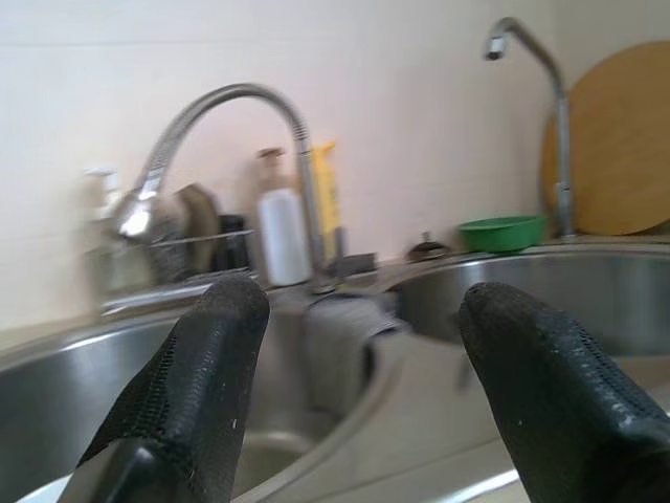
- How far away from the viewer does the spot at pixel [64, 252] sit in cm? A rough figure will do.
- 55 cm
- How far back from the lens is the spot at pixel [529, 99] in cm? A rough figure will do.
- 81 cm
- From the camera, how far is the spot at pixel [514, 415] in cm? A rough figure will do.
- 8 cm
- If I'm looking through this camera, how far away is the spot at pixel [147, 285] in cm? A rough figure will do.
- 55 cm
